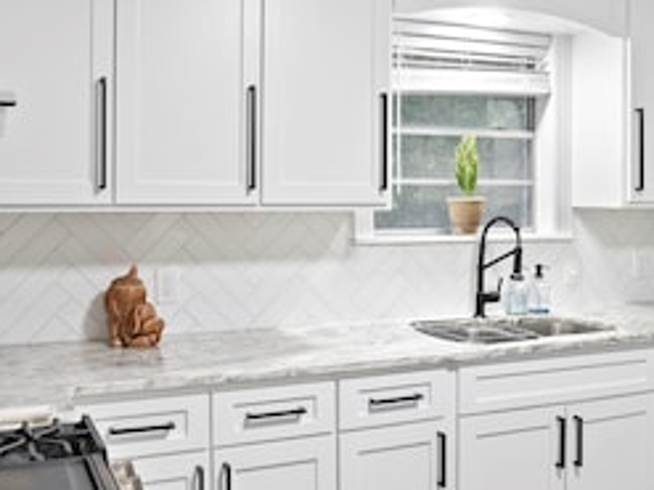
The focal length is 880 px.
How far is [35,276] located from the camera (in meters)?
2.99

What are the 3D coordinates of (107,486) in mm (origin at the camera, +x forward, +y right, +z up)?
(1451, -351, -384)

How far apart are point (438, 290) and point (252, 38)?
133cm

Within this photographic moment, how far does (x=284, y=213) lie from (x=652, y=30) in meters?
1.76

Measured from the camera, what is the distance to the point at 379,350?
9.50ft

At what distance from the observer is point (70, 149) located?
270cm

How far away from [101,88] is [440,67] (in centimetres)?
159

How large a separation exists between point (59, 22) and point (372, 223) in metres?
1.43

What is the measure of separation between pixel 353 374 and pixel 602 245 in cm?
176

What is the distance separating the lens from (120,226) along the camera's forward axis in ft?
10.1

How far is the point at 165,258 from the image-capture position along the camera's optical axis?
3.14m

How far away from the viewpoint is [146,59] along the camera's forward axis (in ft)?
9.09

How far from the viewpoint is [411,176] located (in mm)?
3745

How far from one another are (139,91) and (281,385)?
101 cm

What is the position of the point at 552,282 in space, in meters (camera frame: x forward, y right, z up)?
(3.87, 0.99, -0.16)

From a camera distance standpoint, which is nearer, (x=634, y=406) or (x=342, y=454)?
(x=342, y=454)

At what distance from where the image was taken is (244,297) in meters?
3.26

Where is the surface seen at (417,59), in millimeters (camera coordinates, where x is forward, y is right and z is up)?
(3701, 382, 789)

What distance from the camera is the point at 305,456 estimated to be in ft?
8.81
